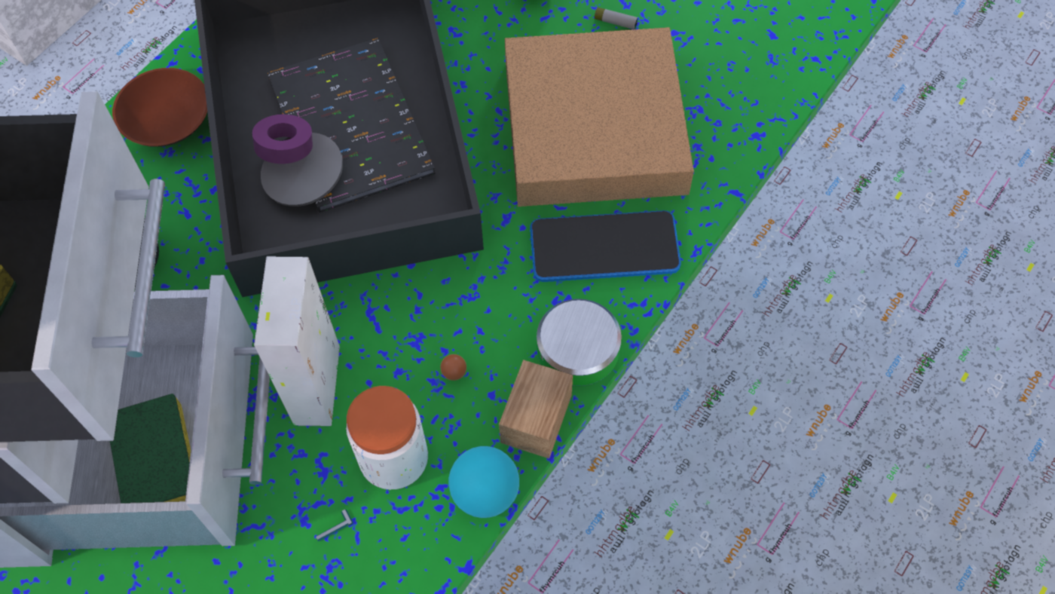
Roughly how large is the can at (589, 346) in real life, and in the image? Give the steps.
Physical size ~ 8.8 cm
Endpoints: (542, 316), (615, 363)
Size in pixels = sqrt((615 - 542)**2 + (363 - 316)**2) = 87 px
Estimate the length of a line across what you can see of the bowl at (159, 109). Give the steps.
Physical size ~ 9.3 cm
Endpoints: (159, 68), (159, 146)
Size in pixels = 146 - 68 = 78 px
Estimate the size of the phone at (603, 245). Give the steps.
Physical size ~ 15.5 cm
Endpoints: (532, 250), (676, 241)
Size in pixels = sqrt((676 - 532)**2 + (250 - 241)**2) = 144 px
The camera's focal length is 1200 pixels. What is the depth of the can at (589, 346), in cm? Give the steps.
Distance from the camera = focal length * physical size / size in pixels = 1200 * 8.8 / 87 = 121.4 cm
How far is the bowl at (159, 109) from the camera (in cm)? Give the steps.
Distance from the camera = focal length * physical size / size in pixels = 1200 * 9.3 / 78 = 143.1 cm
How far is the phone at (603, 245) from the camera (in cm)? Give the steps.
Distance from the camera = focal length * physical size / size in pixels = 1200 * 15.5 / 144 = 129.2 cm
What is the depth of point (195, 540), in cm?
111.9
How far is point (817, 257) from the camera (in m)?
2.279
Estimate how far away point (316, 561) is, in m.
1.131
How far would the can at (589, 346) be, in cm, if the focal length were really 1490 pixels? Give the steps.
Distance from the camera = focal length * physical size / size in pixels = 1490 * 8.8 / 87 = 150.7 cm
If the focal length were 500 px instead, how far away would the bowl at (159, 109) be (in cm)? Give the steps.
Distance from the camera = focal length * physical size / size in pixels = 500 * 9.3 / 78 = 59.6 cm
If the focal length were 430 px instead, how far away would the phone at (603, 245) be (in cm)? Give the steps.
Distance from the camera = focal length * physical size / size in pixels = 430 * 15.5 / 144 = 46.3 cm
